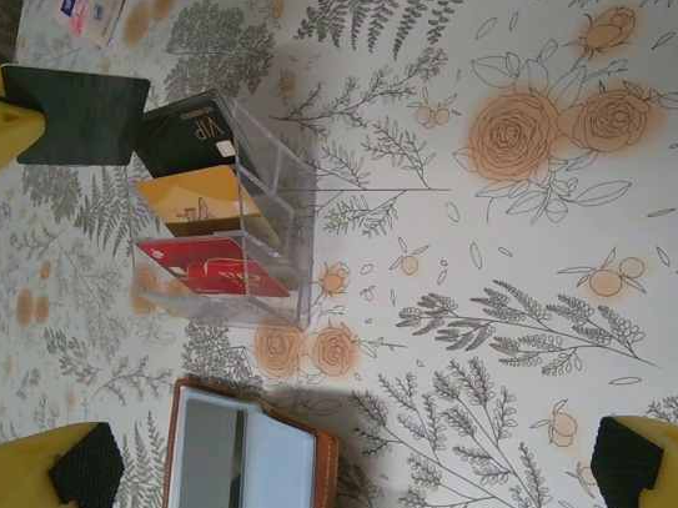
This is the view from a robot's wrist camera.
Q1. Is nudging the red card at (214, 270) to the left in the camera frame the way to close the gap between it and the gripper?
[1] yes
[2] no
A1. [2] no

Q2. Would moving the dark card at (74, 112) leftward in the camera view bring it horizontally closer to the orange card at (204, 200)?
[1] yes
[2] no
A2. [2] no

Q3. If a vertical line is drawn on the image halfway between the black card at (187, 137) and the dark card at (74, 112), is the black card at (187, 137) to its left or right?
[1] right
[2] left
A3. [1] right

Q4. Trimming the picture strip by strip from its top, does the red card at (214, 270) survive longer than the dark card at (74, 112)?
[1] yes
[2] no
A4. [1] yes

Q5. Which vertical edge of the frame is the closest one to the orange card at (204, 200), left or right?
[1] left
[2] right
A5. [1] left

